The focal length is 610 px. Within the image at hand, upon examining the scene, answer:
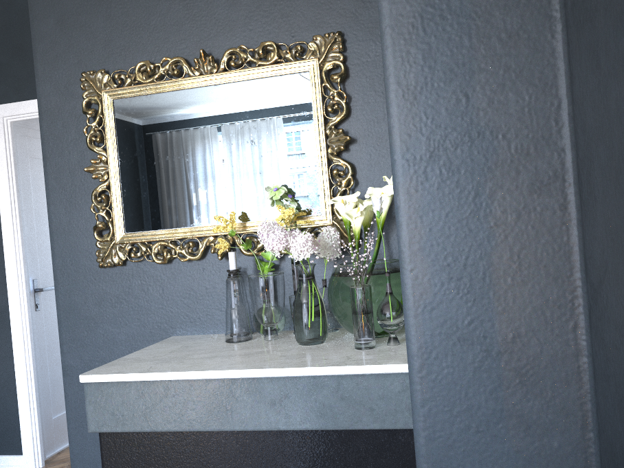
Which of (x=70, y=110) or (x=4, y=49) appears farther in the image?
(x=4, y=49)

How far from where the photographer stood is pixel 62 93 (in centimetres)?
245

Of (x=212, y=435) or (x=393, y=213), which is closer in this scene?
(x=212, y=435)

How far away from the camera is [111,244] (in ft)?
7.79

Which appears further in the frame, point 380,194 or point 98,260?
point 98,260

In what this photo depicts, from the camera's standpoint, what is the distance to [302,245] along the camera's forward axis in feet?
5.97

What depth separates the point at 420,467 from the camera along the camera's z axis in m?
1.06

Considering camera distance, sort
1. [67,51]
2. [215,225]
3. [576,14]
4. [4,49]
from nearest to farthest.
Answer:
1. [576,14]
2. [215,225]
3. [67,51]
4. [4,49]

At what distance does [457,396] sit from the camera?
3.44 feet

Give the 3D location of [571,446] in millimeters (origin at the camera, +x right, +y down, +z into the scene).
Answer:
(431, 353, 1007)

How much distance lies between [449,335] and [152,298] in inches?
62.4

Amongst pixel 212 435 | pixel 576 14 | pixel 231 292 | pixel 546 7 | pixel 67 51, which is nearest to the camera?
pixel 576 14

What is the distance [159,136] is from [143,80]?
22 centimetres

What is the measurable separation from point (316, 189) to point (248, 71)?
0.50m

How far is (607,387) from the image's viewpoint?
894 millimetres

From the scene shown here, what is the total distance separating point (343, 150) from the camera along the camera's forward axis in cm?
215

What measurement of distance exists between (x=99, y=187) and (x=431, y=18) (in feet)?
5.57

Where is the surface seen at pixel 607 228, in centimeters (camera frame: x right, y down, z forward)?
(40, -1, 82)

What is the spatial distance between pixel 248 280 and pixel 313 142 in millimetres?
548

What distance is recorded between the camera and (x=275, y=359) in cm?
176

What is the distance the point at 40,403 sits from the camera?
395 cm

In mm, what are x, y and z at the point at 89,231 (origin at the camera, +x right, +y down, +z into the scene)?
(-886, -8, 2434)

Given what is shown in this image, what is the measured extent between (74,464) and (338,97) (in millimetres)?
1797
